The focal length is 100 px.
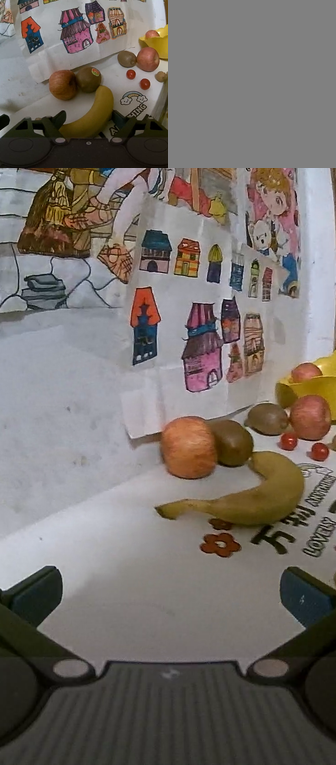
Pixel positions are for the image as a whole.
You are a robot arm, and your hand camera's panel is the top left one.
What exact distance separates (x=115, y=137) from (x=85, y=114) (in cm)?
8.6

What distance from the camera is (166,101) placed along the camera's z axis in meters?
0.135

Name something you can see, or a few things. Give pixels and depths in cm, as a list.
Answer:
- kiwi (89, 79): 19.5 cm

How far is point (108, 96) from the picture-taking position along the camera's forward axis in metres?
0.162

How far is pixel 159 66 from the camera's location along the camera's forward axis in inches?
9.41

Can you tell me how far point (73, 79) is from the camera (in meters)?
0.203

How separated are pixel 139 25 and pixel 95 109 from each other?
37.5 centimetres

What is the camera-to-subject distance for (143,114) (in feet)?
0.469

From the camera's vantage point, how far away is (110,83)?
228 mm

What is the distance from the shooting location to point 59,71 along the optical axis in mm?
199

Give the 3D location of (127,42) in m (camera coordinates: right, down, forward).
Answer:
(0.150, -0.151, 0.295)

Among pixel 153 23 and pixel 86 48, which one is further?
pixel 153 23

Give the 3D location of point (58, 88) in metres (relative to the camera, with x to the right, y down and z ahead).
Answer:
(-0.050, 0.009, 0.187)

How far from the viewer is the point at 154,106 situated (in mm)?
145

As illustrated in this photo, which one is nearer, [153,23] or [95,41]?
[95,41]

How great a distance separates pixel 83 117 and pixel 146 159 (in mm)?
111

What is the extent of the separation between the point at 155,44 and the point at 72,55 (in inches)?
10.46

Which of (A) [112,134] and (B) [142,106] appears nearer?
(A) [112,134]
